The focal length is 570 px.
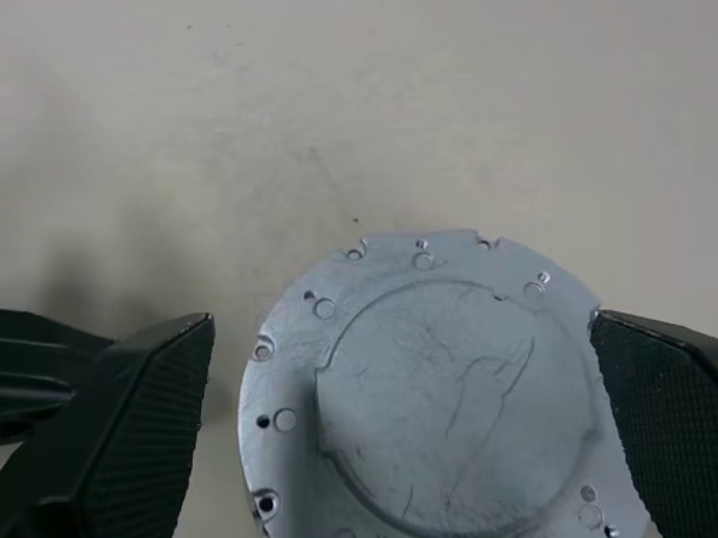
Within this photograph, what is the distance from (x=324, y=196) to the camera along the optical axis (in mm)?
223

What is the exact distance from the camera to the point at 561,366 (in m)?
0.129

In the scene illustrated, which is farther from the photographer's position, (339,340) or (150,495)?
(339,340)

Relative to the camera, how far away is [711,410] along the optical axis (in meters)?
0.071

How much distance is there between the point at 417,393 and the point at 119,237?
136 millimetres

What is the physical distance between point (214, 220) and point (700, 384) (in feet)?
0.572

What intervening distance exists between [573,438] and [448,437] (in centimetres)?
2.7

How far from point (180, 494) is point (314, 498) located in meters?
0.043

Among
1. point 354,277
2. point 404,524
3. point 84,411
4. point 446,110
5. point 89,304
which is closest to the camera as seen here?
point 84,411

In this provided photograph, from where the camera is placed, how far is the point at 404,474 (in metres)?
0.118

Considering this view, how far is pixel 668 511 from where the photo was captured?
0.259ft

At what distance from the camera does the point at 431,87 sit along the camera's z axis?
267 millimetres

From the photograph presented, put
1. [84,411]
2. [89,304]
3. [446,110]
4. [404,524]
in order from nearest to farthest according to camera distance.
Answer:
[84,411] < [404,524] < [89,304] < [446,110]

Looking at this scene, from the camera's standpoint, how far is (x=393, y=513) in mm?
115

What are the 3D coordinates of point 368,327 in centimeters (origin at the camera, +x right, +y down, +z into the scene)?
(0.2, 1.4, 13.6)

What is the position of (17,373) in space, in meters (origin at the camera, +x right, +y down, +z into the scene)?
(-0.082, 0.025, 0.132)

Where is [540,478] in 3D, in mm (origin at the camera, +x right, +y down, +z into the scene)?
(38, 44, 118)

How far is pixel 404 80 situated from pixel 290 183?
0.086 m

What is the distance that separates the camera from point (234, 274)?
7.77 inches

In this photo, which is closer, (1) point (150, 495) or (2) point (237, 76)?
(1) point (150, 495)

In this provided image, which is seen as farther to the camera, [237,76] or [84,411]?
[237,76]

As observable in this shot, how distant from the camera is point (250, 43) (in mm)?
287

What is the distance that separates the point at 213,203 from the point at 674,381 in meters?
0.177
